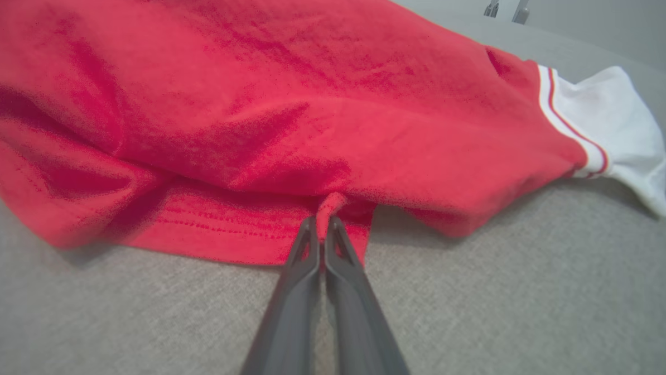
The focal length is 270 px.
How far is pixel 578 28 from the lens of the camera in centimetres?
104.4

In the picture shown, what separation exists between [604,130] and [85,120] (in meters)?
0.267

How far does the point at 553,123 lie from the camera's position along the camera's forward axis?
169 mm

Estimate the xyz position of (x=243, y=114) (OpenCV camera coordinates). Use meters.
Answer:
(-0.031, -0.025, 0.094)

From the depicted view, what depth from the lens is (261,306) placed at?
0.318 feet

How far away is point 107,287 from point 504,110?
0.648 ft

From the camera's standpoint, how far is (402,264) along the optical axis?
11.3cm

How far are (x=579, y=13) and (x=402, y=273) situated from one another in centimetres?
147.3

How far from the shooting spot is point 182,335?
89 mm

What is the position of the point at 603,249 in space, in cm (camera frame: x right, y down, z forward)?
(13.5, 3.1, 13.5)

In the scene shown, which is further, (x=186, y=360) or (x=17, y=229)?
(x=17, y=229)

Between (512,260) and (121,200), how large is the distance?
0.159m

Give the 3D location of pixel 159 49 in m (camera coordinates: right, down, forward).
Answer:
(-0.063, -0.050, 0.095)

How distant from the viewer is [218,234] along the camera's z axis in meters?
0.106

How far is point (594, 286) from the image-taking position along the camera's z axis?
121 millimetres

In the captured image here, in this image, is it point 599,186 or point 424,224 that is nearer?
point 424,224

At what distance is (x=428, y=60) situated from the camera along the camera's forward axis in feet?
0.453

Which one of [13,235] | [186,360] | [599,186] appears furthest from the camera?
[599,186]

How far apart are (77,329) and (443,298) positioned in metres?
0.130

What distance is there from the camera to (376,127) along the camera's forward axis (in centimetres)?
10.5

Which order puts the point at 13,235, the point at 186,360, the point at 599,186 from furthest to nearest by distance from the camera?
the point at 599,186 → the point at 13,235 → the point at 186,360

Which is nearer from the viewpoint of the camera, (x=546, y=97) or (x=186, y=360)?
(x=186, y=360)

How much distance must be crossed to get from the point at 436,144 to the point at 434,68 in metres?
0.053
